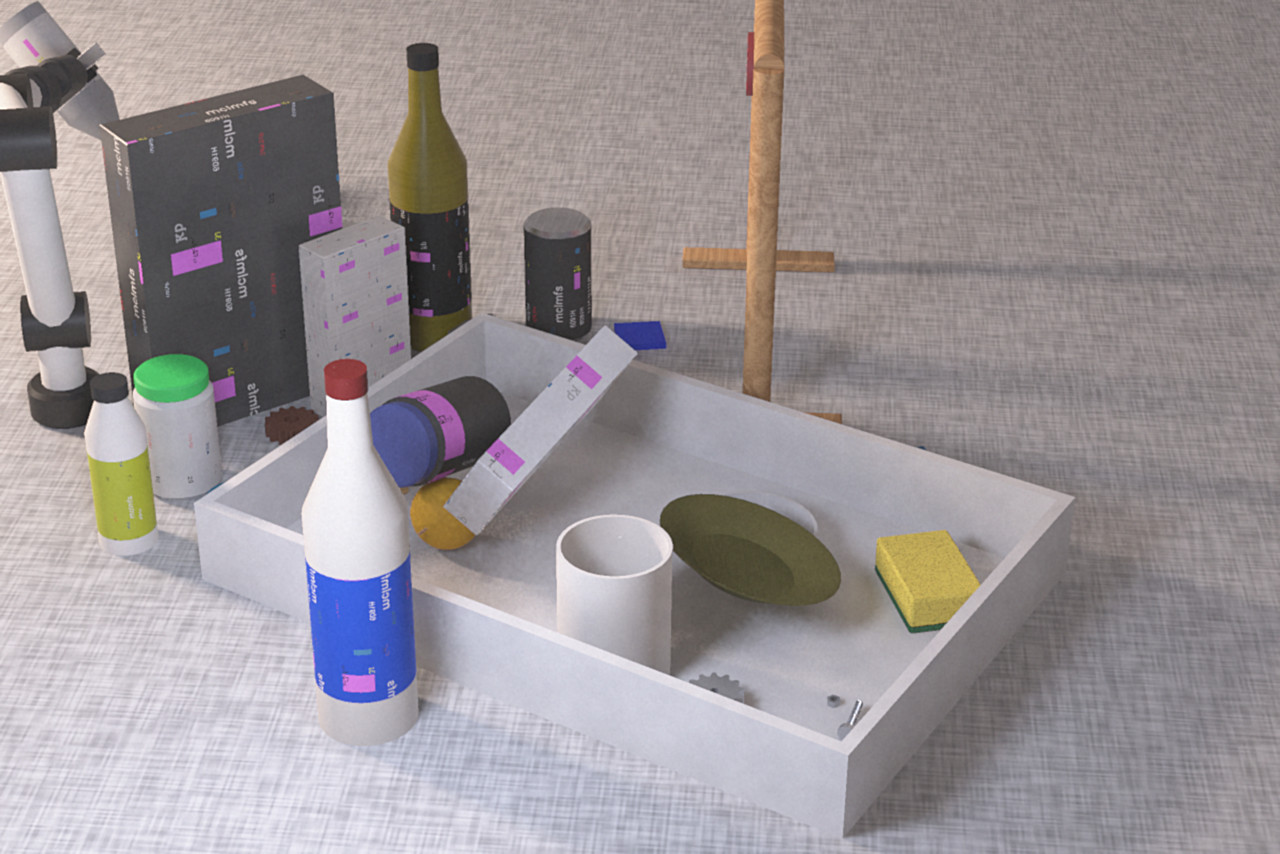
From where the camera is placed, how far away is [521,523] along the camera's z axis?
194.8 cm

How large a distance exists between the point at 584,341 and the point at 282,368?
0.310m

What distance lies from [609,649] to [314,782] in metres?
0.240

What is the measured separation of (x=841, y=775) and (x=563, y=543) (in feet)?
0.961

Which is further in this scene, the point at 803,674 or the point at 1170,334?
the point at 1170,334

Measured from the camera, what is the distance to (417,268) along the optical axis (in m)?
2.174

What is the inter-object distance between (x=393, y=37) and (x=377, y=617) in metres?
1.486

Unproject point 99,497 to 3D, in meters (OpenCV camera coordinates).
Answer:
(-0.451, 0.059, 1.883)

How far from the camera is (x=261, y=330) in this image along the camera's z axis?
2.076 m

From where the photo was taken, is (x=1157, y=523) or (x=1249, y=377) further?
(x=1249, y=377)

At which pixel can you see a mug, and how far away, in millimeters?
(617, 602), 1685 millimeters

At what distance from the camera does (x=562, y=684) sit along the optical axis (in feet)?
5.550

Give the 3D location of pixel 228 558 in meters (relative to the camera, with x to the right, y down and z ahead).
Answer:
(-0.336, 0.107, 1.845)

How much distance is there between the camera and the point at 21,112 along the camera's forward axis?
1.863 m

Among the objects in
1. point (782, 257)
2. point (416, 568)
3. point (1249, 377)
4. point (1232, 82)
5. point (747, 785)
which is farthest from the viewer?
point (1232, 82)

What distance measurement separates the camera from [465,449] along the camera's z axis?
6.163ft

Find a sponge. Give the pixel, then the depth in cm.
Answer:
[924,578], 182.2 cm

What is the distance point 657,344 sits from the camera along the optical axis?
2226 millimetres

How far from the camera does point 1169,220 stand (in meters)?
2.495
